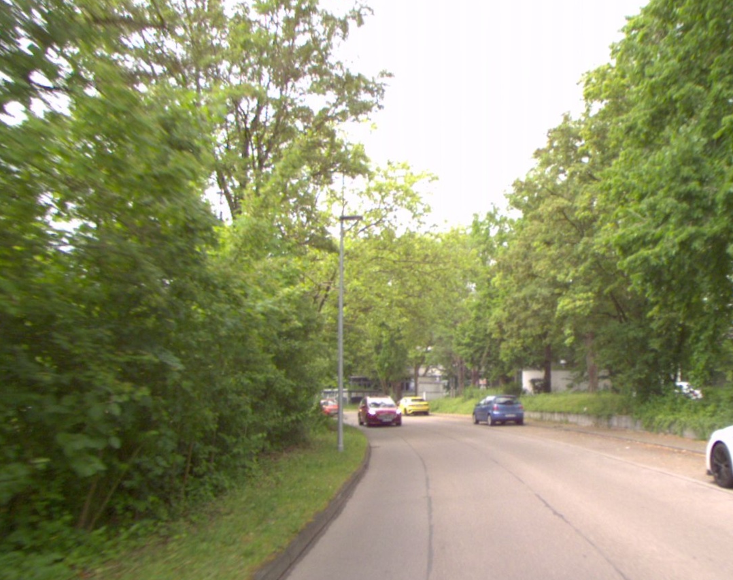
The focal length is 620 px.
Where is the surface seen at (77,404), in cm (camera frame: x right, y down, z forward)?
(-239, 102, 568)

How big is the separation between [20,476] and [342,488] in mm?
6094

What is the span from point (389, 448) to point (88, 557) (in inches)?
594

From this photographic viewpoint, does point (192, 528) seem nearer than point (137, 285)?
No

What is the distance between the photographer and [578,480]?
10464 mm

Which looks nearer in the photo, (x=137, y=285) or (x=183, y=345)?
(x=137, y=285)

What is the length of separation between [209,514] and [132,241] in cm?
472

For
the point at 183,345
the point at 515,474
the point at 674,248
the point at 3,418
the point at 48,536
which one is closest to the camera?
the point at 3,418

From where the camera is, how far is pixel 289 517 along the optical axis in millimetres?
7785

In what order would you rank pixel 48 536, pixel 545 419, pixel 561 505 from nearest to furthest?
pixel 48 536 → pixel 561 505 → pixel 545 419

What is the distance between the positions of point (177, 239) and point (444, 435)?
19924 millimetres

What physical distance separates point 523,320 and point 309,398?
295 inches

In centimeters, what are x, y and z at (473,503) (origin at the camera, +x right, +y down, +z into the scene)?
(166, 325, 897)

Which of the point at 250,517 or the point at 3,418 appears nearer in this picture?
the point at 3,418

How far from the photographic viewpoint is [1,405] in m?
5.28

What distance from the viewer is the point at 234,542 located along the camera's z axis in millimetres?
6252

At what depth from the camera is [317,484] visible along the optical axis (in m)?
10.9

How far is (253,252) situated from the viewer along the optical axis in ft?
30.4

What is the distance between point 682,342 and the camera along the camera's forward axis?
1936cm

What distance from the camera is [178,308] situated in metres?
6.56

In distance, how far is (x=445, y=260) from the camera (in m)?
26.5

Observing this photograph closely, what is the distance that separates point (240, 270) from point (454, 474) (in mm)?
6383

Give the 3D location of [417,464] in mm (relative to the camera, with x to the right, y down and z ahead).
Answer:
(1301, 4309, 14870)
